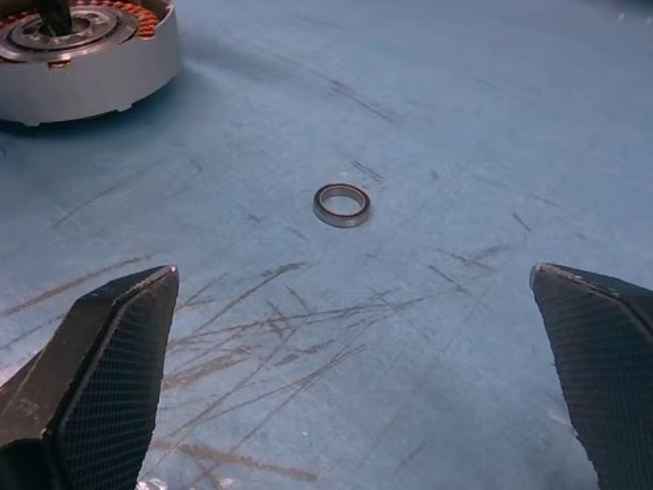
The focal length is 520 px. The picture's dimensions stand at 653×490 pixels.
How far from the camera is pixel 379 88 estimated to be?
0.26m

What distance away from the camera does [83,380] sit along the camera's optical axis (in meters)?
0.07

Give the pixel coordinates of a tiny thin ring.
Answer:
(342, 204)

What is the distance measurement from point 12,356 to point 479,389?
0.417ft

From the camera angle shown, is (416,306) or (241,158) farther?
(241,158)

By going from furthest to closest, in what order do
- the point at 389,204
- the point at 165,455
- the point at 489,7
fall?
the point at 489,7, the point at 389,204, the point at 165,455

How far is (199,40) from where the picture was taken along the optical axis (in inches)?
11.09

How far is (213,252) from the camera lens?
170mm

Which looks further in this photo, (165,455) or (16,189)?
(16,189)

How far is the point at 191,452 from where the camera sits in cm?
12.4

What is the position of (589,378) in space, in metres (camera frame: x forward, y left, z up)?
(0.086, -0.042, -0.021)

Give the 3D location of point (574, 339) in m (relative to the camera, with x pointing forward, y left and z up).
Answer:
(0.091, -0.042, -0.016)

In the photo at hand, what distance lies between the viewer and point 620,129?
25.3 cm

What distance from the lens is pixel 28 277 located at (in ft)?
0.51

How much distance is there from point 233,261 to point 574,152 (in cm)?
16.2

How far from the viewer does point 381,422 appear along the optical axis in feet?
0.44

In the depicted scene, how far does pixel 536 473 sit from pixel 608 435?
5.6cm

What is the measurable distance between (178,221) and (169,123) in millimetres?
64
